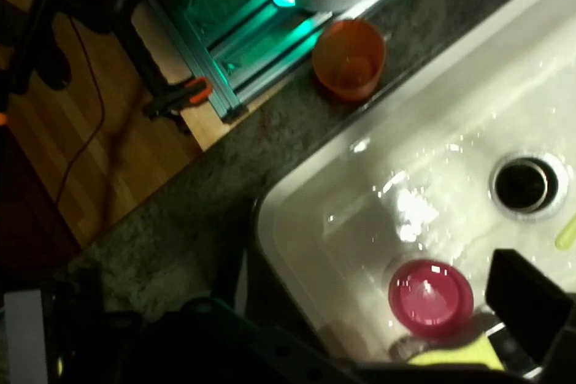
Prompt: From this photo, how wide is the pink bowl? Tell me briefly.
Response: The pink bowl is roughly 5.1 inches across.

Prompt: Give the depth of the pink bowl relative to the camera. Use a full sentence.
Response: In this image, the depth of the pink bowl is roughly 28.6 inches.

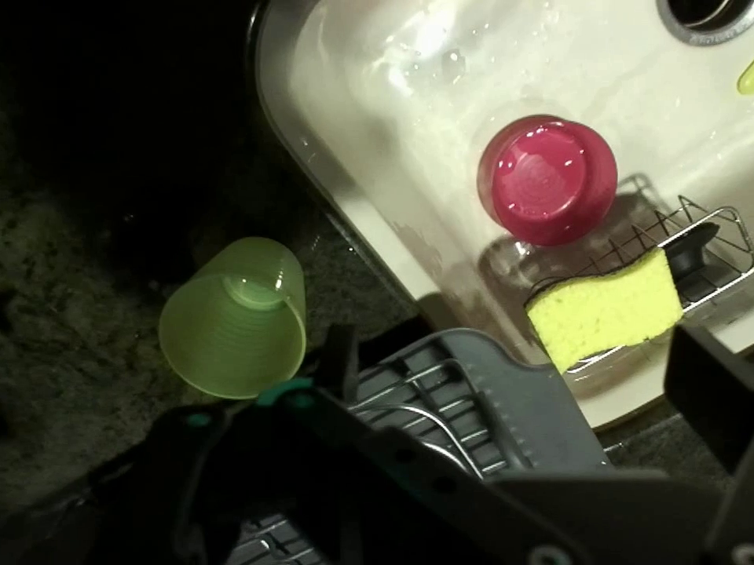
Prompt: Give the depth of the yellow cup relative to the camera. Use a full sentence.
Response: In this image, the depth of the yellow cup is roughly 12.3 inches.

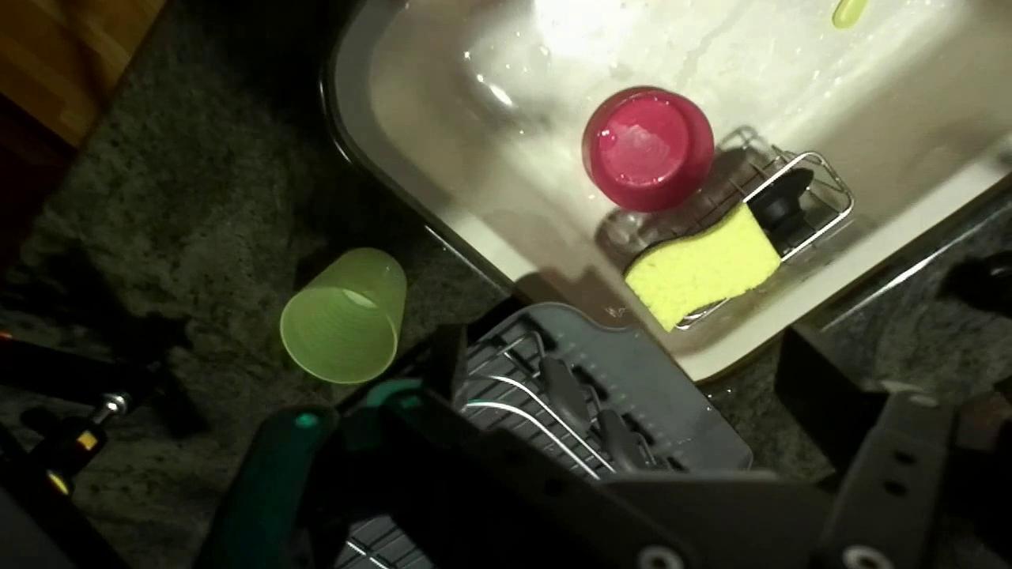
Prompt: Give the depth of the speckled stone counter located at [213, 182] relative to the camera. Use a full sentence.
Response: In this image, the depth of the speckled stone counter is roughly 16.5 inches.

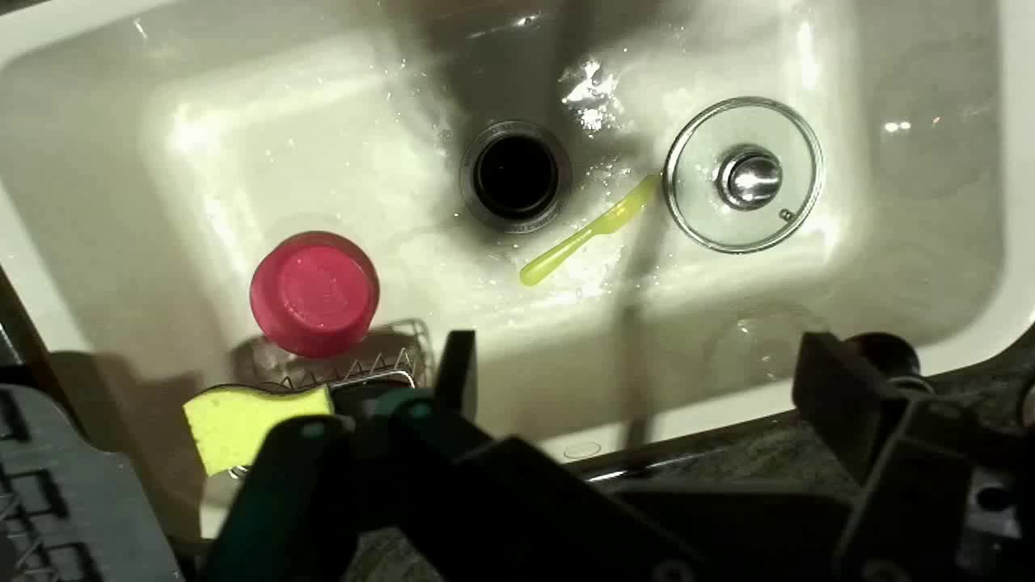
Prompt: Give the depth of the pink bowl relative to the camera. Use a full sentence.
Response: In this image, the depth of the pink bowl is roughly 24.4 inches.

